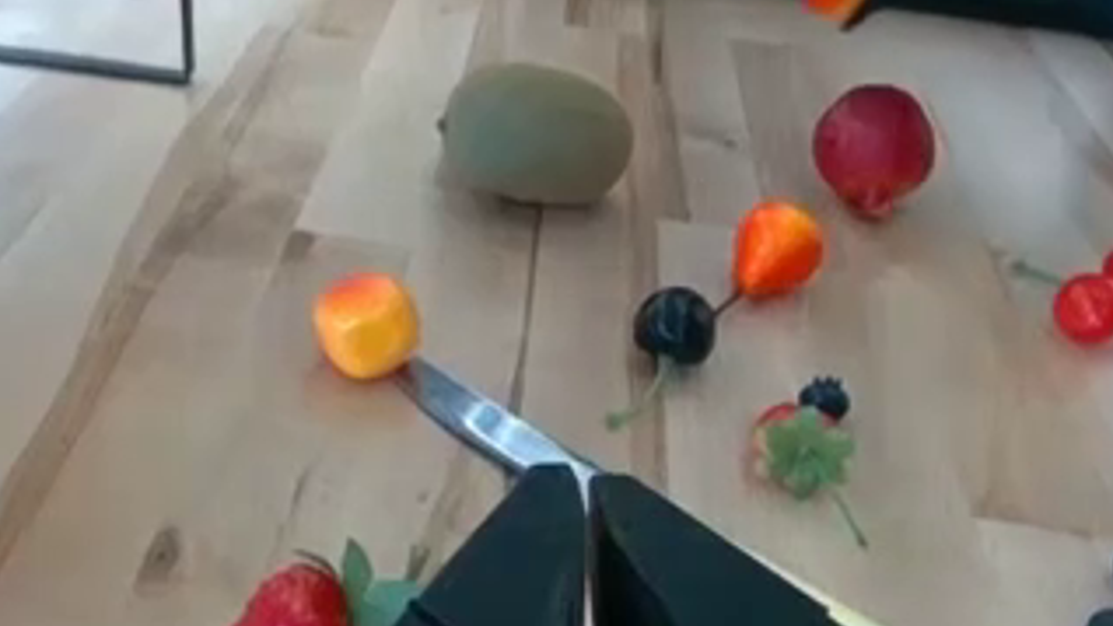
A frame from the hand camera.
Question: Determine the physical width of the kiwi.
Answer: 5.0 centimetres.

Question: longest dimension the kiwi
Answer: 7.1 centimetres.

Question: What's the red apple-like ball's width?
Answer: 4.5 centimetres.

